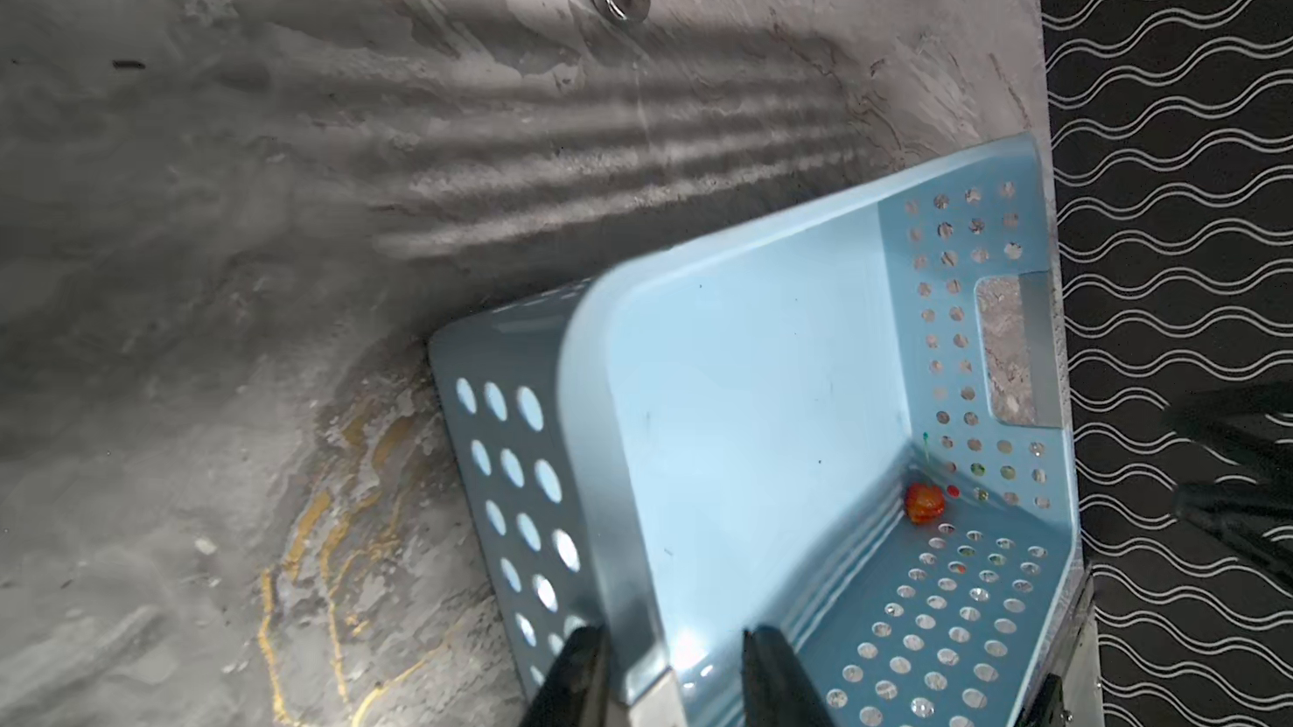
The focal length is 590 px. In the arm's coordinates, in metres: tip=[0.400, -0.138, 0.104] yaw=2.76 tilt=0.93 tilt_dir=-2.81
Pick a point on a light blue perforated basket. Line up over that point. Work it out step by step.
Light blue perforated basket: pixel (698, 415)
Where the gripper would land: (637, 648)
Offset right in the image ≈ 0.093 m
Offset up in the image ≈ 0.035 m
Image right, in the arm's axes = (cos(yaw), sin(yaw)) = (cos(2.76), sin(2.76)) = (-0.928, 0.372)
Image up, in the arm's axes = (-sin(yaw), cos(yaw)) = (-0.372, -0.928)
Move = offset right · image right + offset up · image up = 0.093 · (-0.928, 0.372) + 0.035 · (-0.372, -0.928) = (-0.099, 0.002) m
Goal = tip + move = (0.400, -0.138) + (-0.099, 0.002) = (0.301, -0.136) m
Length of the move = √((-0.099)² + 0.002²) = 0.099 m
Lined up to begin with (within 0.02 m)? 0.099 ≥ 0.02, so no
